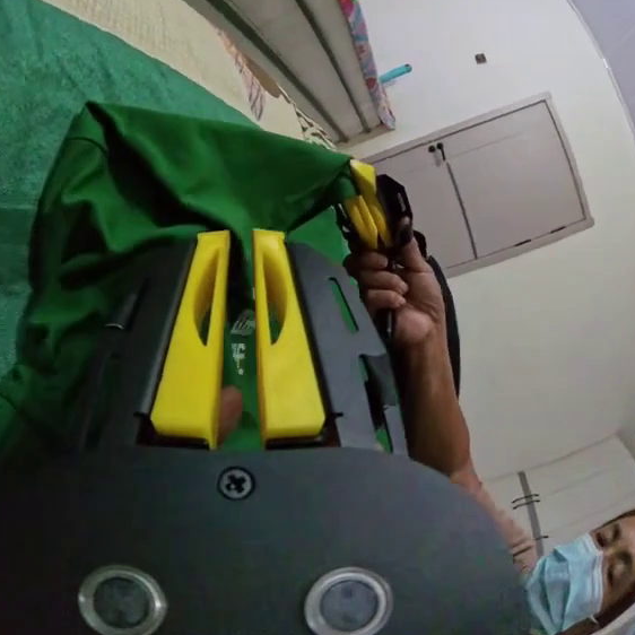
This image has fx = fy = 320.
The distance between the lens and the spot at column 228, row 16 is eighty-one centimetres.
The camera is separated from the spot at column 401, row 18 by two hundred twenty-six centimetres.
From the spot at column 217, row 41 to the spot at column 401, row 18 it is three hundred twenty-three centimetres.
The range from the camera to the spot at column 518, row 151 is two hundred forty-nine centimetres.
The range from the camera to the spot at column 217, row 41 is forty-four centimetres.
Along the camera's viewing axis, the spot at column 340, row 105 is two hundred three centimetres out.
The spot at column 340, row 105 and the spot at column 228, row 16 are one hundred thirty-eight centimetres apart.
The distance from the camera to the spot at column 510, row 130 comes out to two hundred forty-five centimetres.
